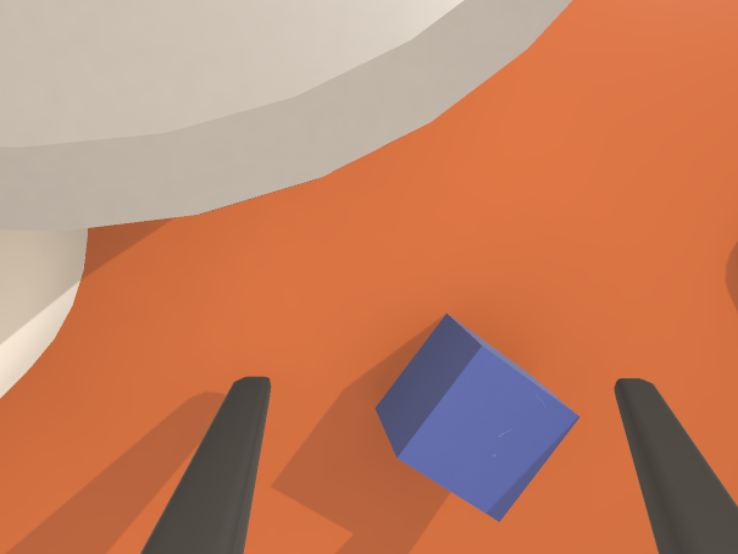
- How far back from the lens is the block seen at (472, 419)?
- 129 millimeters.
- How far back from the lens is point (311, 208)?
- 139 millimeters.
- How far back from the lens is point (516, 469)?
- 133 millimeters.
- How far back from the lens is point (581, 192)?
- 149 millimeters.
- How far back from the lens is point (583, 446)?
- 164 millimeters.
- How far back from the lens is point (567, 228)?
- 150 millimeters.
